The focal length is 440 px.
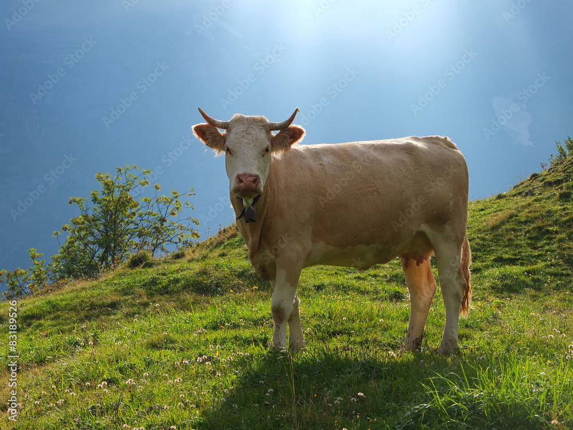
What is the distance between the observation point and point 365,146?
6.72 m

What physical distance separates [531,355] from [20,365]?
7.67 meters

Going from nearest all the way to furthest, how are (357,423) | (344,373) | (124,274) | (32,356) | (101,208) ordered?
(357,423) < (344,373) < (32,356) < (124,274) < (101,208)

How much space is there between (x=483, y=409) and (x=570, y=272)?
34.3ft

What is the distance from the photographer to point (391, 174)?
6398 mm

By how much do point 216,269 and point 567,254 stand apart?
10135 millimetres

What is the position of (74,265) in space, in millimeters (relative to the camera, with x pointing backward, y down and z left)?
(-29750, 3408, 14229)

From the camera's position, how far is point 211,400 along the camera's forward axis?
14.4ft

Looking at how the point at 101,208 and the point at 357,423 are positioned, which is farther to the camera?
the point at 101,208

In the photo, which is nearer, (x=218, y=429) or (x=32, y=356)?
(x=218, y=429)

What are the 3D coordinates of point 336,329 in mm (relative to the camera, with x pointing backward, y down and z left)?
(-6773, 1749, -758)

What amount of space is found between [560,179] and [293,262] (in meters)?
17.0

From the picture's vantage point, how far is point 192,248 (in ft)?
59.6

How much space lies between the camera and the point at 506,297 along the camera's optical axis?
34.9 feet

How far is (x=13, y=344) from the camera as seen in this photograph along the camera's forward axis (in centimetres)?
838

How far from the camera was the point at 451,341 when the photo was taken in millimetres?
6133

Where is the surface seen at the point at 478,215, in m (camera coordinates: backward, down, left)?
(-17.48, 0.01, -7.59)

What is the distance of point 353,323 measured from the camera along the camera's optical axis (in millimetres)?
6973

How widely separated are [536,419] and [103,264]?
2980 centimetres

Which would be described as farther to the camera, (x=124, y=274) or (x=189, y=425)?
(x=124, y=274)

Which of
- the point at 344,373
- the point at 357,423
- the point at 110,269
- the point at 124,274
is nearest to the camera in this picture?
the point at 357,423

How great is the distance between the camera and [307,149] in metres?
6.53

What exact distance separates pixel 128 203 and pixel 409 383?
30.4 m
